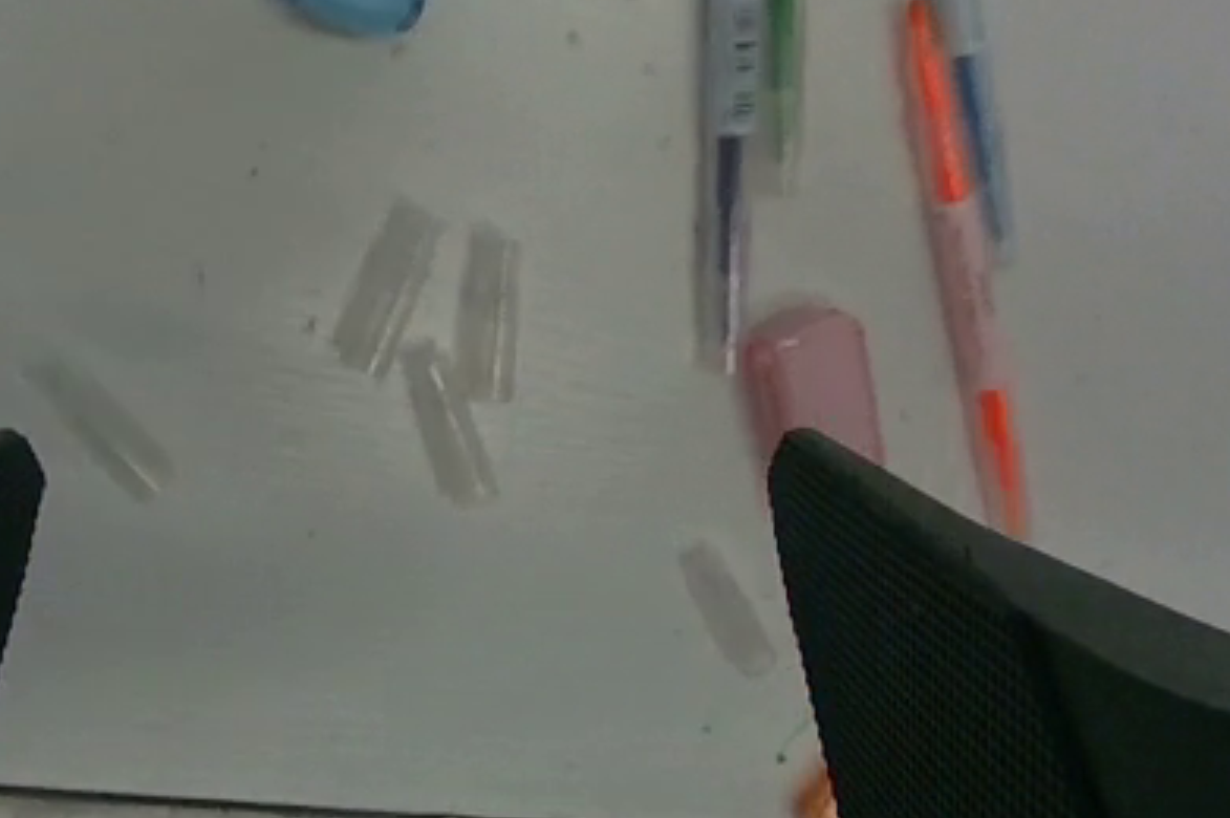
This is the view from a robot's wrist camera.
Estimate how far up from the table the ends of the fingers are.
The fingertips are 3.9 in off the table.
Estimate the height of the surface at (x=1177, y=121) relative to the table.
The surface at (x=1177, y=121) is 0.0 in above the table.
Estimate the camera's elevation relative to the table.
The camera is 9.2 in above the table.
